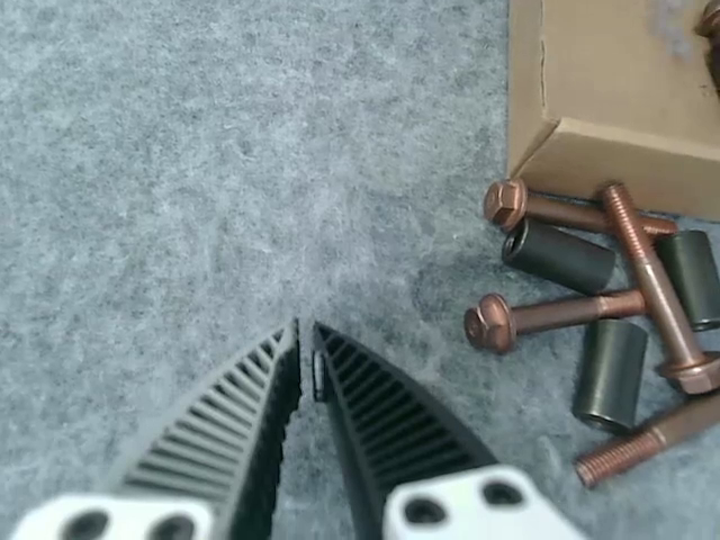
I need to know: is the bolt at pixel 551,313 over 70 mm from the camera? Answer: Yes.
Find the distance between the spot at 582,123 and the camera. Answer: 15.6 cm.
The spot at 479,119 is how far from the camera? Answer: 19.3 cm.
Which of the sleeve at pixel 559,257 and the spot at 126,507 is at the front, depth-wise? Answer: The spot at 126,507.
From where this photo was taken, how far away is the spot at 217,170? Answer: 18.0 cm.
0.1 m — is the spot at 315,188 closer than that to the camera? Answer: No.
